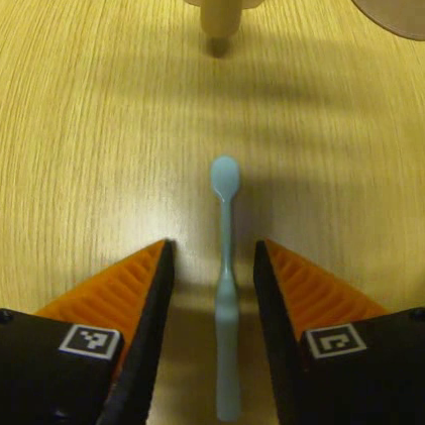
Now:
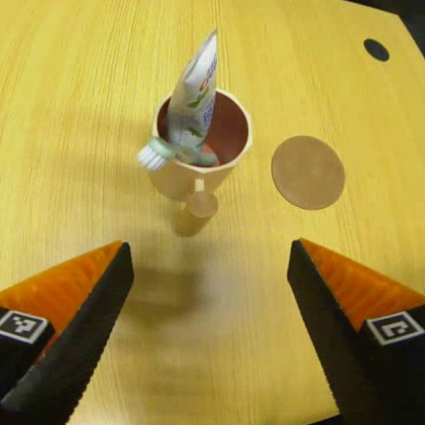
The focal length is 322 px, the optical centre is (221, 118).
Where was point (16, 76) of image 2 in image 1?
out of view
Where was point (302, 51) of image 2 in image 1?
out of view
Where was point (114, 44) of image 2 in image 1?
out of view
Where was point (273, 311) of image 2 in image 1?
[368, 185]
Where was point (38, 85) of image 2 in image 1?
out of view
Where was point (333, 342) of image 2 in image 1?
on the gripper
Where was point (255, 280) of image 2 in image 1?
[335, 122]
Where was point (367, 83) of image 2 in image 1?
out of view
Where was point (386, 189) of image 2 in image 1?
out of view
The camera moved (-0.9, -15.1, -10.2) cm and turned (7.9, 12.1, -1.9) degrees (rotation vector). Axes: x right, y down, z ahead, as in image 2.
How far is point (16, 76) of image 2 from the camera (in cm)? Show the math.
Match in image 1: out of view, so can't triangulate
Depth by eye ≈ 34.0 cm
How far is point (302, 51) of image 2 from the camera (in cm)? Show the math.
Match in image 1: out of view, so can't triangulate
Depth by eye ≈ 49.2 cm
